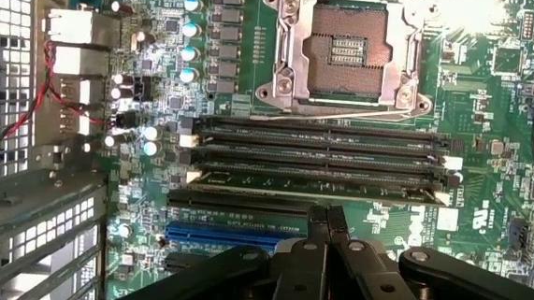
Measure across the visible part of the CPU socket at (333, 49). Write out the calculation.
Actual size ≈ 8.2 cm
Endpoints: (276, 49), (421, 49)
Size in the image = 421 - 276 = 145 px
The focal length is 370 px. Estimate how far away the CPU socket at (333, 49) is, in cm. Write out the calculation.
Distance from the camera = focal length × actual size / size in the image = 370 × 8.2 / 145 = 20.9 cm
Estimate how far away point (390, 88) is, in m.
0.21
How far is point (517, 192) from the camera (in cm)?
21.4
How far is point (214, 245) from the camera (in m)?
0.23
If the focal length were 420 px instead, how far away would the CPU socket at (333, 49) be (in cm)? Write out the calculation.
Distance from the camera = focal length × actual size / size in the image = 420 × 8.2 / 145 = 23.8 cm
